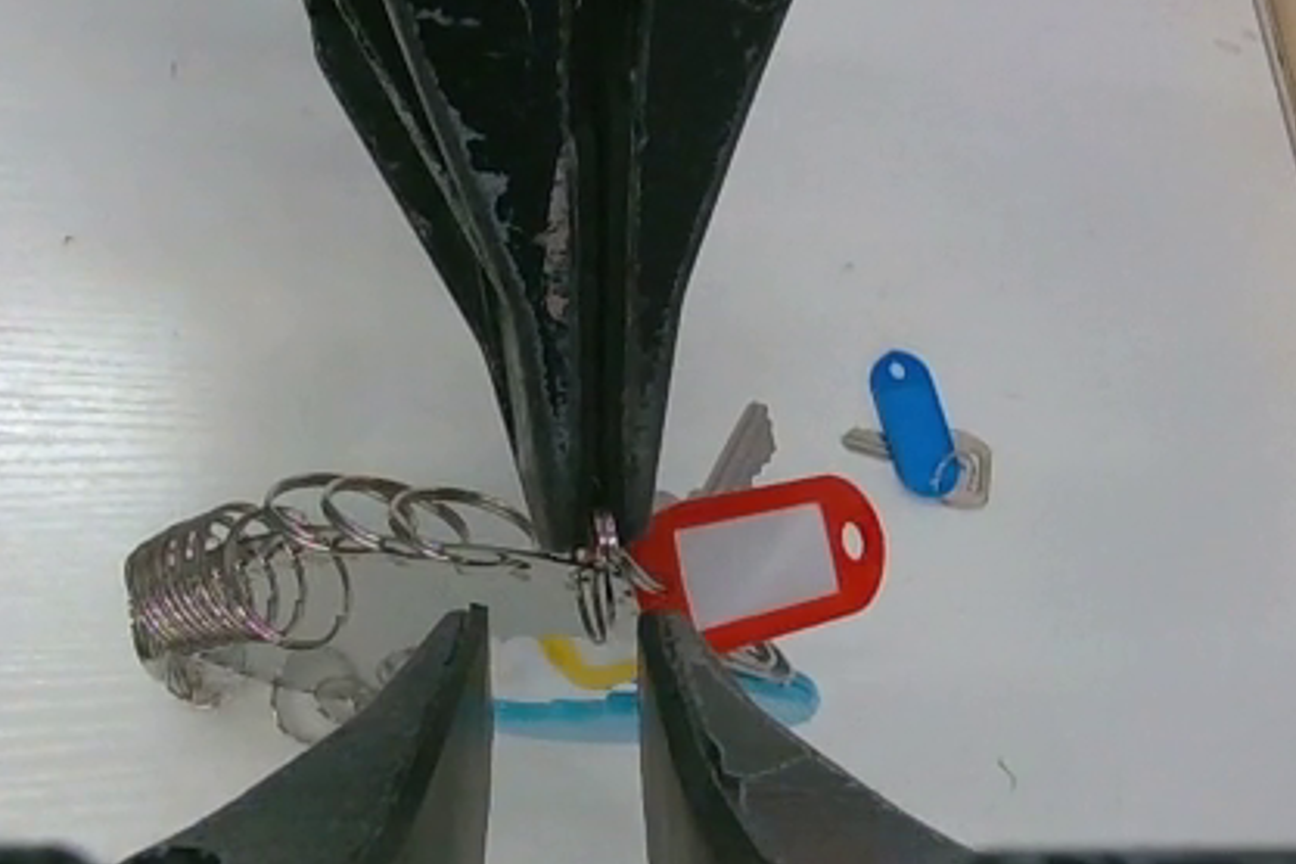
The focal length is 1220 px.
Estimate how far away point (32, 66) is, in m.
0.326
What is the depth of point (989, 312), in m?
0.405
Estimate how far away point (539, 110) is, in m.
0.114
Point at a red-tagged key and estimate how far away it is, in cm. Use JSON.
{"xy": [772, 560], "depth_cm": 17.3}
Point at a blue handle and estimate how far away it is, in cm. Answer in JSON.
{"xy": [902, 383], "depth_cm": 38.5}
